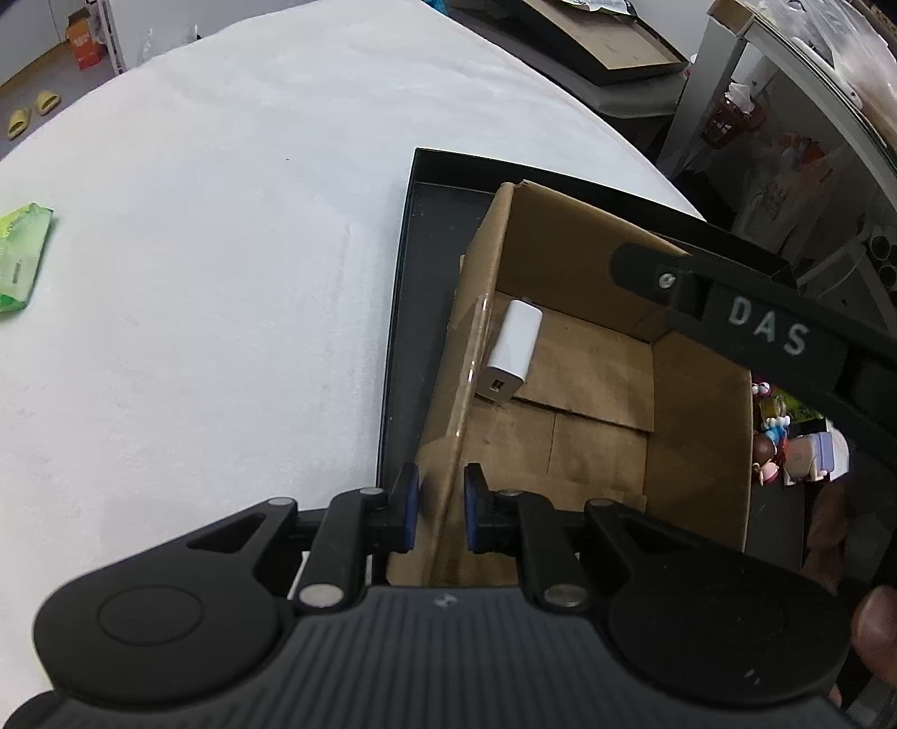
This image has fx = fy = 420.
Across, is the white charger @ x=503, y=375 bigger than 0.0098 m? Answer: yes
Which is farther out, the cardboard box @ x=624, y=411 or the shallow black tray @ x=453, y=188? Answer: shallow black tray
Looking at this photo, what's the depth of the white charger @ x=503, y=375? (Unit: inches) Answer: 8.2
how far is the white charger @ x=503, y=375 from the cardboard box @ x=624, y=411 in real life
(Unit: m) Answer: 0.097
